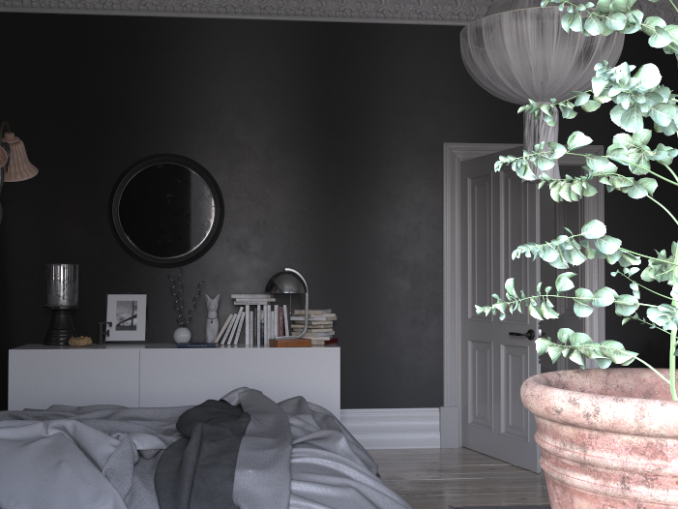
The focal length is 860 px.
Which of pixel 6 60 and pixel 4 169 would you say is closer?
pixel 4 169

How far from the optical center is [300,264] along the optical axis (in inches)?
277

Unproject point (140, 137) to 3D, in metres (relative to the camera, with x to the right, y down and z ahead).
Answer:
(-1.60, -0.94, 6.91)

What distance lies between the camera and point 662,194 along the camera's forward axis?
7.40 m

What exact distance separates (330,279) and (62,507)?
4.19m

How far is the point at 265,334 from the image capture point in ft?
21.8

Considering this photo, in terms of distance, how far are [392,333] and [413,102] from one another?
1.93 m

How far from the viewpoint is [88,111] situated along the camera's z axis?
687 cm

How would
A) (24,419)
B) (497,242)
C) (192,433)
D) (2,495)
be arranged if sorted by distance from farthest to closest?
(497,242), (24,419), (192,433), (2,495)

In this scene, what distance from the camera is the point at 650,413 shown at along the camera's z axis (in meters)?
0.89

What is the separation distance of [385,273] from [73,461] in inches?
165

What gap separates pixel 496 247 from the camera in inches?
263

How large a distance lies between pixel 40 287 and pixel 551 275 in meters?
8.26

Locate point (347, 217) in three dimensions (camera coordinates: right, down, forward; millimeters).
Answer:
(71, -307, 7087)

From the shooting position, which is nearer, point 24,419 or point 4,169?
point 24,419

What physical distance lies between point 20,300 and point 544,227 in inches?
340

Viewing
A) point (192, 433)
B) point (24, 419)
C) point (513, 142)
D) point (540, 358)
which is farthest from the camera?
point (513, 142)

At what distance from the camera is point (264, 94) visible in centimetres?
704

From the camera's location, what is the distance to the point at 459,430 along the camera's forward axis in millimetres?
7135

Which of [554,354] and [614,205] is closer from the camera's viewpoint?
[554,354]

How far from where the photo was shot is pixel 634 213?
7.37 meters

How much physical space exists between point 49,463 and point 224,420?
807mm

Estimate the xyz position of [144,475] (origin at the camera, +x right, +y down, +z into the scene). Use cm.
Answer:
(-74, 84, 326)
